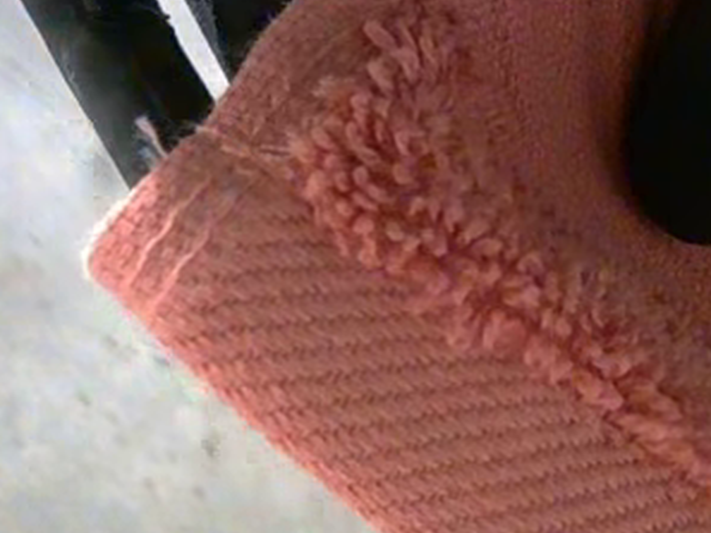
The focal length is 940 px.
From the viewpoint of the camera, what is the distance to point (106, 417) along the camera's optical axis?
2.610ft

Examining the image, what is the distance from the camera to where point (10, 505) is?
2.548ft

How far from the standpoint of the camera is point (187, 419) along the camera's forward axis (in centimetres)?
77.8

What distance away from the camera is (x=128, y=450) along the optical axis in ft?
2.549

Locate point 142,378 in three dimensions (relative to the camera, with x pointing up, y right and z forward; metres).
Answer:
(-0.094, -0.174, 0.805)

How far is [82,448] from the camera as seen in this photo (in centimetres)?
78.6

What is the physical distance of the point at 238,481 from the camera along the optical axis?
0.743m

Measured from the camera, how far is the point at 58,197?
0.921m

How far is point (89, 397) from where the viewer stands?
80.8 cm

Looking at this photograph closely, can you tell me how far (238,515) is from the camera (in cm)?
72.9
